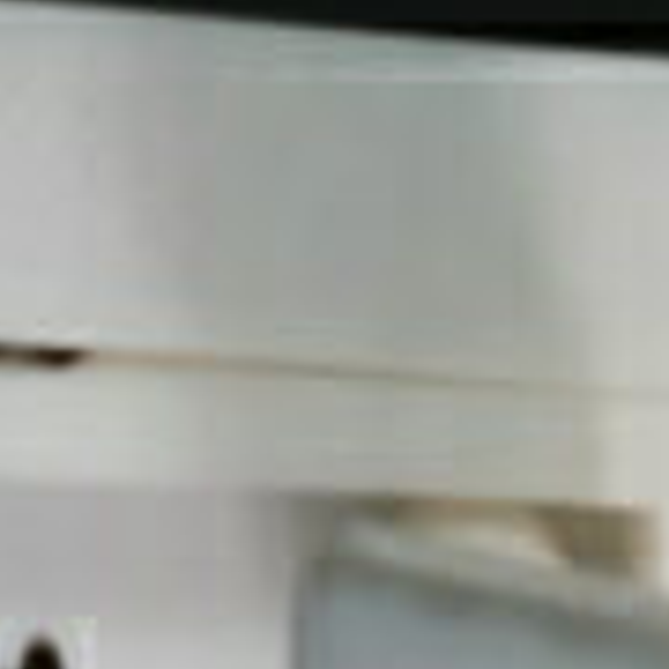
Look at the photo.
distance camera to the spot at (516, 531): 12.5cm
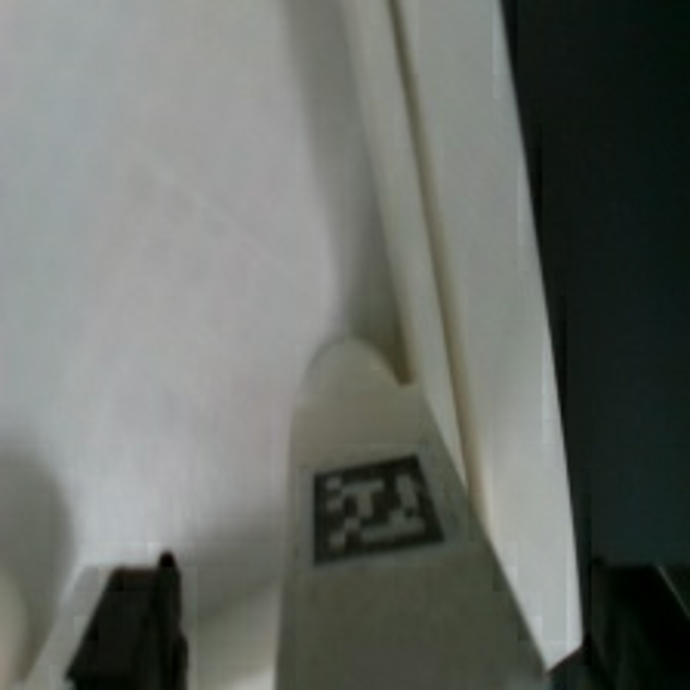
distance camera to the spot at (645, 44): 13.5cm
